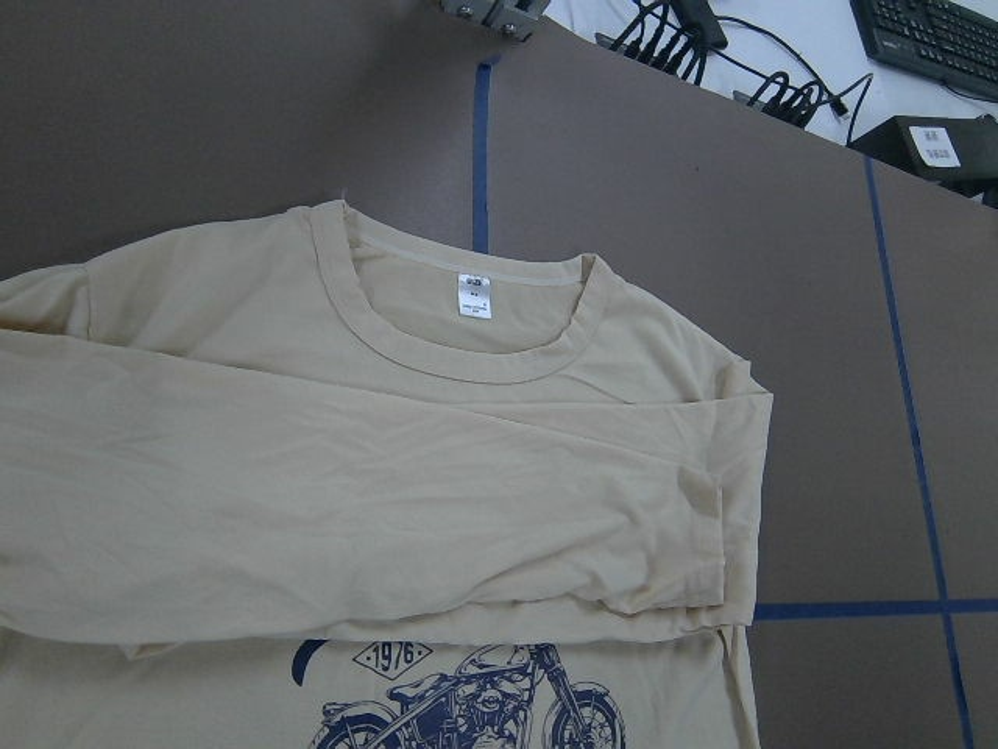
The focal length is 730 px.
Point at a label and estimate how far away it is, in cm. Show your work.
Location: (933, 144)
Opposite edges: (925, 126), (943, 166)
Size in pixels = √((943 - 925)² + (166 - 126)²) = 44 px
Actual size ≈ 5.0 cm
Distance from the camera = focal length · actual size / size in pixels = 730 · 5.0 / 44 = 83.0 cm
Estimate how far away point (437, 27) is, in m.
0.467
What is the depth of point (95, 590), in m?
0.293
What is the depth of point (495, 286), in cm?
43.2
